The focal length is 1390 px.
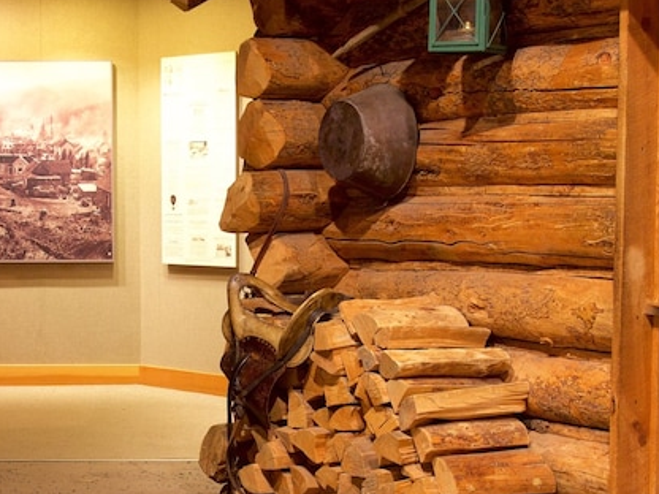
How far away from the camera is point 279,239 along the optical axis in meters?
7.22

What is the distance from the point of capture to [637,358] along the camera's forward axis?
5.94m

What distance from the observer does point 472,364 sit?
6.11 meters

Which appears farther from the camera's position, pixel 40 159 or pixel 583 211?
pixel 40 159

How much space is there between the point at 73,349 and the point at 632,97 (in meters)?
6.77

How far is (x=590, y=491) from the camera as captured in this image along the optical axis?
599 centimetres

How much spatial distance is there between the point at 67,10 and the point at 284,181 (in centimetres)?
478

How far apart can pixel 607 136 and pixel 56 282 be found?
6563mm

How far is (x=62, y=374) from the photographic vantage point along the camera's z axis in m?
11.5

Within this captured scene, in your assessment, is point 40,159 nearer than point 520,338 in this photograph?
No

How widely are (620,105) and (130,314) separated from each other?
6.48m

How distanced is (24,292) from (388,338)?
6023mm

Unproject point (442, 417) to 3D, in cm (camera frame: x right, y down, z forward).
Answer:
(48, 72, 591)

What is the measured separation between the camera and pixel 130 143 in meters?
11.5

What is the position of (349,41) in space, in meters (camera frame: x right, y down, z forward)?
(0.10, -1.04, 7.11)

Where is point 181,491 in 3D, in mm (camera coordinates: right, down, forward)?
(-843, 1393, 7851)

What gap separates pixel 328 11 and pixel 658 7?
1992 mm

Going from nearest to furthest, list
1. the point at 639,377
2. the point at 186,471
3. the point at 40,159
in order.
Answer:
the point at 639,377 < the point at 186,471 < the point at 40,159

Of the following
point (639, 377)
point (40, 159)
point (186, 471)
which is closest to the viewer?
point (639, 377)

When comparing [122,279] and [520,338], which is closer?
[520,338]

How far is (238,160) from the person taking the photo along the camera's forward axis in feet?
35.3

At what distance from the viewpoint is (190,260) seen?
11.0 metres

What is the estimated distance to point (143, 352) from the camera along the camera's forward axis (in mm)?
11573
